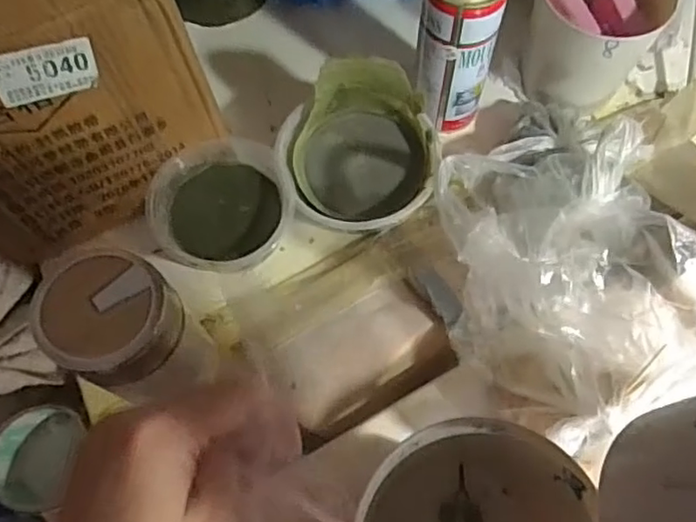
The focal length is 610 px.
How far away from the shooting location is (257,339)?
50.4 cm

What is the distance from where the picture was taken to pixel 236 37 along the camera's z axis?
63.5cm

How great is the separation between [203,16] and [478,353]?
0.452 metres

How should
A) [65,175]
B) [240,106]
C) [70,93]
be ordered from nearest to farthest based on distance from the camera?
[70,93], [65,175], [240,106]

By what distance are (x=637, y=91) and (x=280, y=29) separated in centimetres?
37.4

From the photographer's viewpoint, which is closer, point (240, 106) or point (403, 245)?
point (403, 245)

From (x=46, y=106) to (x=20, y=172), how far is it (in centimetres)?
6.3

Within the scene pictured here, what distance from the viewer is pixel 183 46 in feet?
1.424

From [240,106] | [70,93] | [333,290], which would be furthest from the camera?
[240,106]

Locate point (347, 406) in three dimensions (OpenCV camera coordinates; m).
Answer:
(0.000, 0.118, 0.494)

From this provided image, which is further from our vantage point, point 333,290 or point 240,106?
point 240,106

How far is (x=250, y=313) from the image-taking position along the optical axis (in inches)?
20.20

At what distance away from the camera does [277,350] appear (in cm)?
49.8

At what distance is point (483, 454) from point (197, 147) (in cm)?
32.8

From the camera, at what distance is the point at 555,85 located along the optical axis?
55.5 centimetres

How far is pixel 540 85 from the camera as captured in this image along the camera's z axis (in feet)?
1.880

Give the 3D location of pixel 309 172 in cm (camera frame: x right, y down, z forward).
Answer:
(-3.3, -7.6, 52.5)

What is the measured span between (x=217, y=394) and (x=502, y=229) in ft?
0.863

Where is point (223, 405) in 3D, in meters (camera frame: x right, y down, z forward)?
(-0.097, 0.114, 0.484)

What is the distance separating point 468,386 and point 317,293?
0.479ft

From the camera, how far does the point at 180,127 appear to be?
1.592 feet

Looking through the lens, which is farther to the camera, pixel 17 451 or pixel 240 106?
pixel 240 106

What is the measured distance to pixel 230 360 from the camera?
499 millimetres
